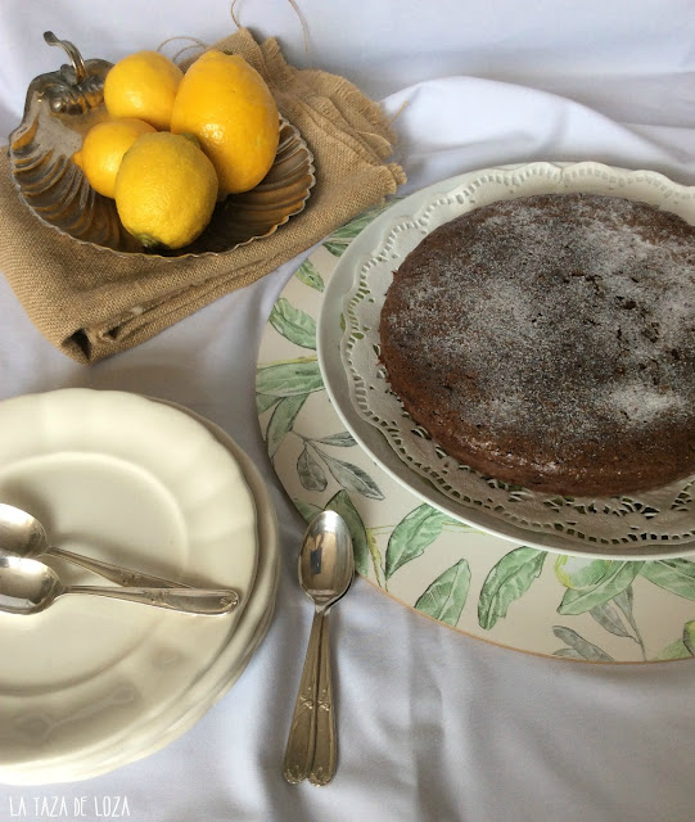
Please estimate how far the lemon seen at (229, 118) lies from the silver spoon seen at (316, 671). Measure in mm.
Estimated: 345 mm.
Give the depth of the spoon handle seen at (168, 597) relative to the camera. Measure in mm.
503 mm or so.
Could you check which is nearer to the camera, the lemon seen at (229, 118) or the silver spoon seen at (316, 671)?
Pretty sure it's the silver spoon.
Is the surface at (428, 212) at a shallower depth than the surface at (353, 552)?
No.
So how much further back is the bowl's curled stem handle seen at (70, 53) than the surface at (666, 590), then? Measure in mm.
by 162 mm
